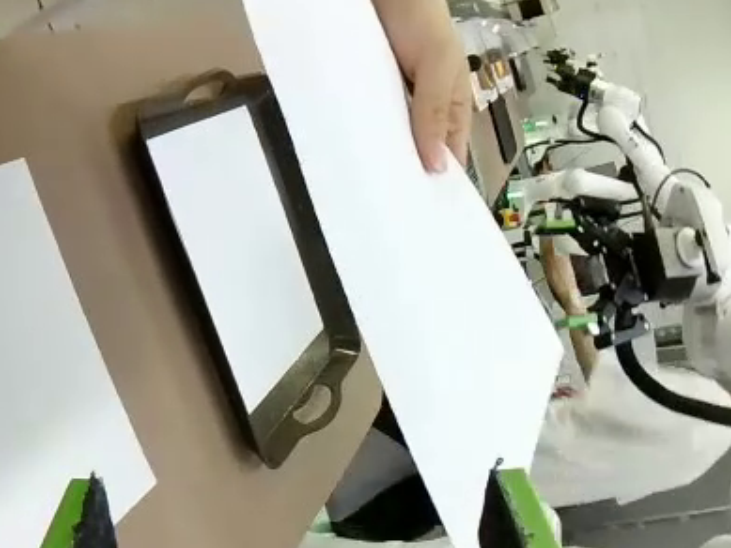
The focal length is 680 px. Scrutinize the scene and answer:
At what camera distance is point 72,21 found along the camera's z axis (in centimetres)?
175.0

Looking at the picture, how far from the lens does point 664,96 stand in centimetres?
493.8

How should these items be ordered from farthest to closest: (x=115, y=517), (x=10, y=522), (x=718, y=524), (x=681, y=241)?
(x=718, y=524), (x=681, y=241), (x=115, y=517), (x=10, y=522)

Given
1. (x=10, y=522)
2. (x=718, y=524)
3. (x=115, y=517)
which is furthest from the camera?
(x=718, y=524)

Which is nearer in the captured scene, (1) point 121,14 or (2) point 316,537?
(2) point 316,537

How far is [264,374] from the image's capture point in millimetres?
724

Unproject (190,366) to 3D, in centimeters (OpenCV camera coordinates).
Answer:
(-16.4, 8.8, 62.1)

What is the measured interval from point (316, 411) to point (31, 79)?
1.628 feet

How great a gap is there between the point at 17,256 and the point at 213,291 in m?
0.235

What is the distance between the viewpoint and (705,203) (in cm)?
60.6

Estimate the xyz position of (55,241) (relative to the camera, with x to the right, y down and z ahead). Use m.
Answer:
(-0.242, -0.026, 0.492)

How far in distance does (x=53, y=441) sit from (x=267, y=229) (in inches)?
15.20

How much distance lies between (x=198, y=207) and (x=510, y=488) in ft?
1.902

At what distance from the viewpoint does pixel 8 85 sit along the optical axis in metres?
0.464

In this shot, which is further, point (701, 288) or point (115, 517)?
point (701, 288)

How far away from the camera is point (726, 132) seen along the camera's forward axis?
15.784 ft

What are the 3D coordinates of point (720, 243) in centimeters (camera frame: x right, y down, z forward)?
(34.7, -2.9, 59.9)

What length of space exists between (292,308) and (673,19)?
16.388 feet

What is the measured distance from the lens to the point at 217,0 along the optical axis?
2542 mm

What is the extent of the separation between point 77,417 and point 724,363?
67.0cm

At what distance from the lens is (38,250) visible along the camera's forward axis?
18.67 inches

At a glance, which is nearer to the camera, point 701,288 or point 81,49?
point 81,49

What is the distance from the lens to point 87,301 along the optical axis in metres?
0.514
